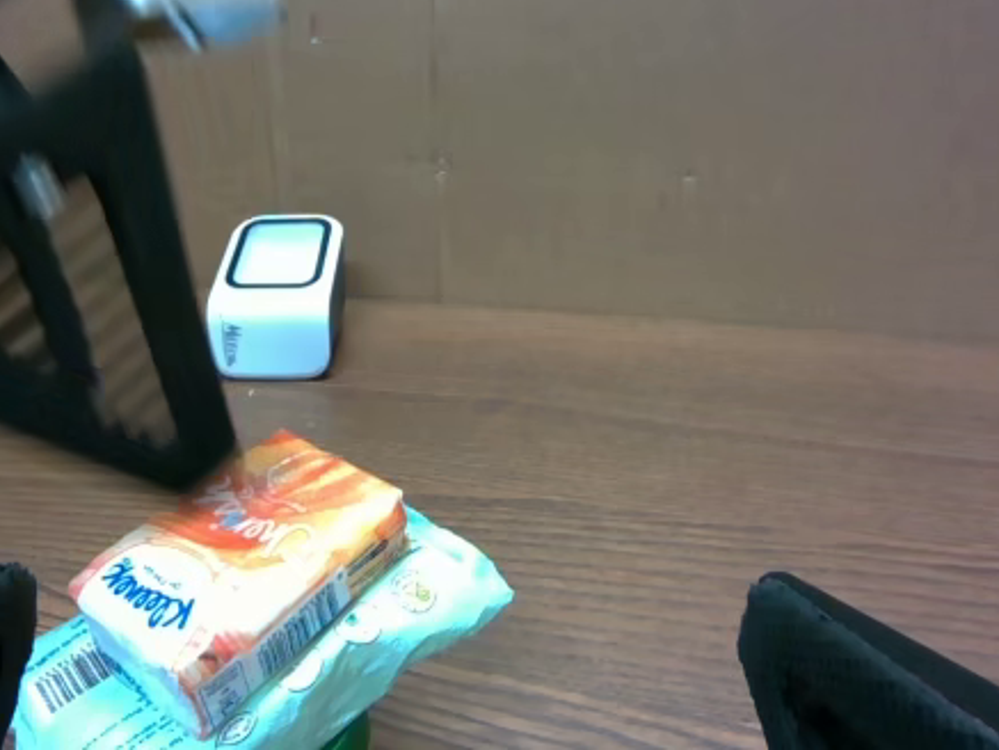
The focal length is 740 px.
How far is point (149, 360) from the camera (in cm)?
13.0
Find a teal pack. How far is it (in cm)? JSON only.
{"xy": [85, 712], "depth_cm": 17.7}
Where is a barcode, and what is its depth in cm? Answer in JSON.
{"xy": [293, 636], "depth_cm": 17.6}
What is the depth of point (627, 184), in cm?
56.3
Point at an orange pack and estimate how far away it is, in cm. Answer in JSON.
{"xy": [218, 588], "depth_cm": 17.4}
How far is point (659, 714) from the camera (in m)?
0.28
